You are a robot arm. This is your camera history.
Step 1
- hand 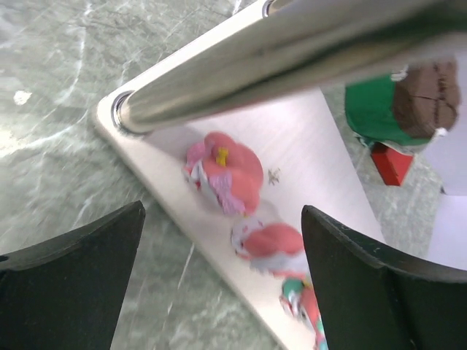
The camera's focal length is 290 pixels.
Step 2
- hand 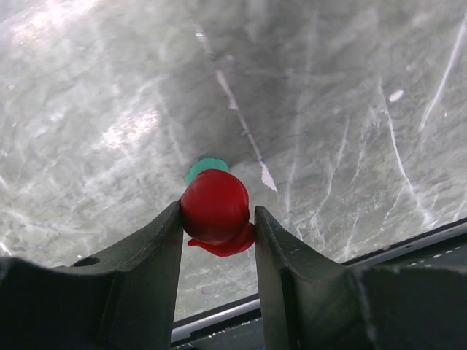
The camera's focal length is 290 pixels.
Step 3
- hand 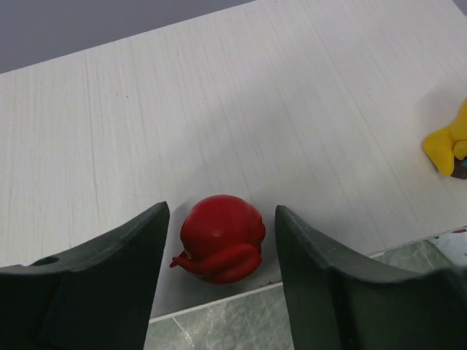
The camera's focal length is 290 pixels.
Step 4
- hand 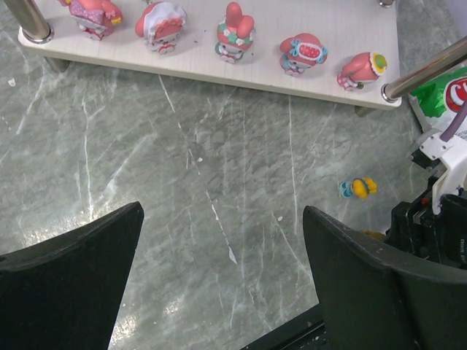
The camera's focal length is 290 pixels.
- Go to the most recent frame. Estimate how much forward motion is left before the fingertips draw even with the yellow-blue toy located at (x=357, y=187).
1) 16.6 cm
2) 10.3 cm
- 1) 16.6 cm
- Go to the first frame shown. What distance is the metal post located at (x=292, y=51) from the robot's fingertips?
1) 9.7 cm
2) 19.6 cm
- 1) 9.7 cm
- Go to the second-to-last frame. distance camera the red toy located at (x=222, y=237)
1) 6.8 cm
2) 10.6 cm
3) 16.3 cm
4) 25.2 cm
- 2) 10.6 cm
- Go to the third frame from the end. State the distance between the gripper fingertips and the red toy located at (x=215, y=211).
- 1.9 cm
